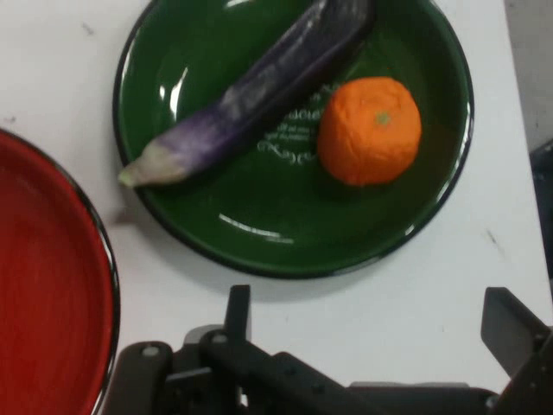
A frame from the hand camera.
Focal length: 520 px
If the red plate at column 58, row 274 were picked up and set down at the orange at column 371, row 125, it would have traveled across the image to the right.
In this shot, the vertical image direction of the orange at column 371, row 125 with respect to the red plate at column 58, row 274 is up.
